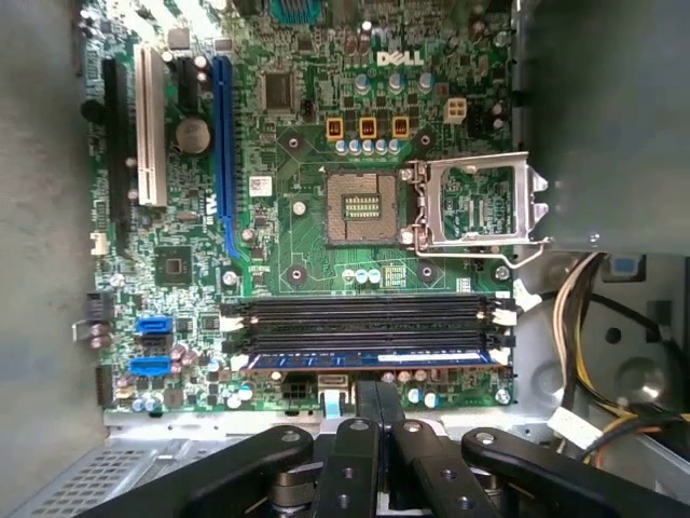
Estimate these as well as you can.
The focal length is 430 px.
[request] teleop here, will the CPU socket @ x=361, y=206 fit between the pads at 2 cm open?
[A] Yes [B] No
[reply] [B]
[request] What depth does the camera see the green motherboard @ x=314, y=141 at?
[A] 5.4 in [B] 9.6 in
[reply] [B]
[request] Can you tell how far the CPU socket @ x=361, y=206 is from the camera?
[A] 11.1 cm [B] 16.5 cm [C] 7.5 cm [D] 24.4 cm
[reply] [D]
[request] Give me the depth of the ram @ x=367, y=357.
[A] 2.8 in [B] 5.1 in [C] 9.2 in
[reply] [C]
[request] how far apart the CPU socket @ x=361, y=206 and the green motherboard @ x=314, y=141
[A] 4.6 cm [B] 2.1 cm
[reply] [A]
